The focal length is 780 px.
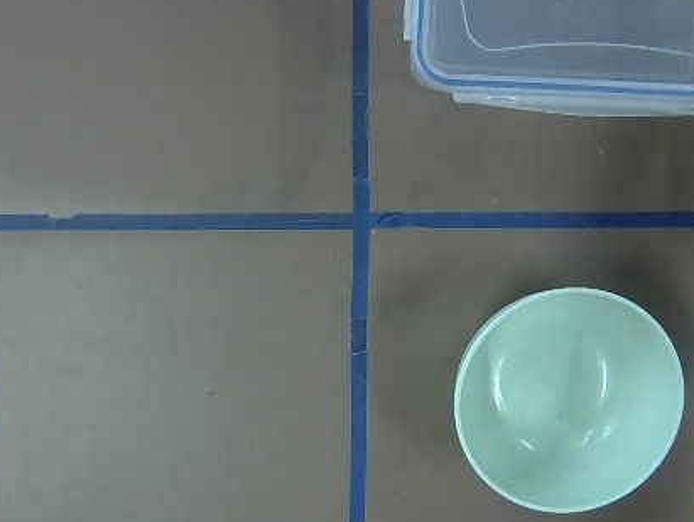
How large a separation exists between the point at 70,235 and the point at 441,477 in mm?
283

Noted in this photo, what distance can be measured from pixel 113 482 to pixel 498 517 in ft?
0.833

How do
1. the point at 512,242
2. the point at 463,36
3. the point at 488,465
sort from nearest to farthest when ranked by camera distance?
the point at 463,36 → the point at 488,465 → the point at 512,242

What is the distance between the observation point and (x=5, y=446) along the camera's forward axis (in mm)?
490

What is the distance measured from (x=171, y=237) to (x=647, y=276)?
0.303 metres

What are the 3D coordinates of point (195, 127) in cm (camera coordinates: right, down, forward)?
(-9.2, -8.1, 47.4)

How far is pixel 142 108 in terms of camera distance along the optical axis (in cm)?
47.1

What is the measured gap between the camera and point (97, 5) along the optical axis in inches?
18.18

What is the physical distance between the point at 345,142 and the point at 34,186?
0.190 metres

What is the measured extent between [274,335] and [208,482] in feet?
0.350

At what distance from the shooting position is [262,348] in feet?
1.618

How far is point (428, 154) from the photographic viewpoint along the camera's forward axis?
484mm

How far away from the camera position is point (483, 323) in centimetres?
50.0

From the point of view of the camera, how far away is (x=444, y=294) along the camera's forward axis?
0.496m

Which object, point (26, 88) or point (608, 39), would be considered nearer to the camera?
point (608, 39)

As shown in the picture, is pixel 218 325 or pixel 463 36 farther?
pixel 218 325

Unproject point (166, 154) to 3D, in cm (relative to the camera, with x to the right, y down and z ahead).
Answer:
(-11.0, -6.5, 47.5)

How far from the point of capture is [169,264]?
483mm

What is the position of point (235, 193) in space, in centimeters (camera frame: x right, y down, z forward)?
(-6.9, -4.1, 48.0)

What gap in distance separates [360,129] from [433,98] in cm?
4.8

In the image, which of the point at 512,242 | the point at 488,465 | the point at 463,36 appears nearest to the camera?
the point at 463,36

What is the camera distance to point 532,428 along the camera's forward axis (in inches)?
19.75
